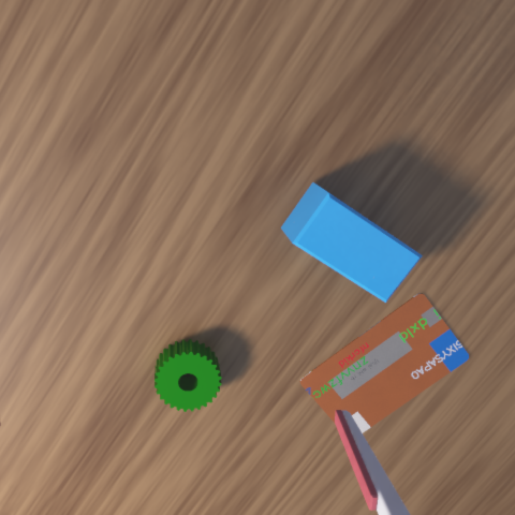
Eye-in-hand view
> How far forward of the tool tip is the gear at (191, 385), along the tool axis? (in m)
0.119
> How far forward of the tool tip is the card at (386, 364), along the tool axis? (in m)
0.134
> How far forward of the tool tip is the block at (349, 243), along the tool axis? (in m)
0.102
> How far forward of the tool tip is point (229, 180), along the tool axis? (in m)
0.133
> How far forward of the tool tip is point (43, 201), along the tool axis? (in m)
0.129
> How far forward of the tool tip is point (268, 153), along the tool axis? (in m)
0.134
